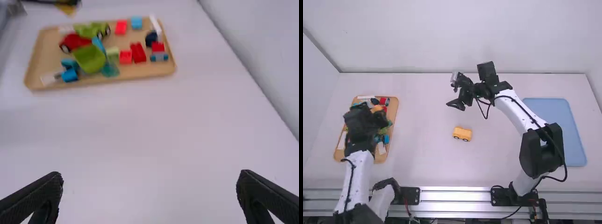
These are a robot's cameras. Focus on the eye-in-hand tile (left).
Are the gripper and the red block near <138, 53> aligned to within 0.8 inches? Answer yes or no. no
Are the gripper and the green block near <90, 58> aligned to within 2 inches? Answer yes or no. no
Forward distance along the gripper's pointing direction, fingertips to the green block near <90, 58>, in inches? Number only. 16
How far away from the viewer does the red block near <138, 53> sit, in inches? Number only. 19
